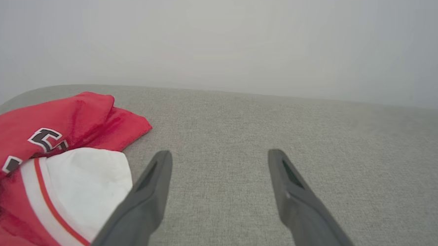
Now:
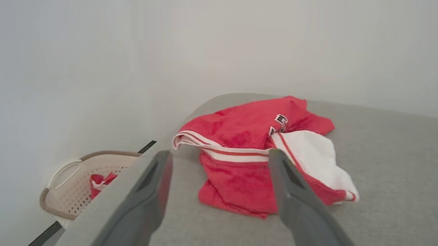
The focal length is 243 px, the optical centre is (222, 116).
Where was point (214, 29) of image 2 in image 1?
[19, 2]
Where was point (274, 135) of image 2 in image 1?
[25, 166]
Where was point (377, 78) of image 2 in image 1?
[223, 59]
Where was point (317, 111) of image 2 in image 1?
[144, 106]
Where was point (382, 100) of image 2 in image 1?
[231, 81]
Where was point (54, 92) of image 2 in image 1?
out of view
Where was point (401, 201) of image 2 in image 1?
[205, 223]
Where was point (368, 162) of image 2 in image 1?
[180, 171]
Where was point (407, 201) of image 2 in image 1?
[213, 221]
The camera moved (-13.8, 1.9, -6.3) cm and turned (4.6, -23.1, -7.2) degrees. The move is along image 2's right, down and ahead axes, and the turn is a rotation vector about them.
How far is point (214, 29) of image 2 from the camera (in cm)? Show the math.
In image 1: (19, 2)
Lens distortion: too large to triangulate
Estimated depth ≈ 68.0 cm
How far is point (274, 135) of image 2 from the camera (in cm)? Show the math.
In image 1: (25, 166)
Lens distortion: too large to triangulate
Estimated depth ≈ 29.6 cm
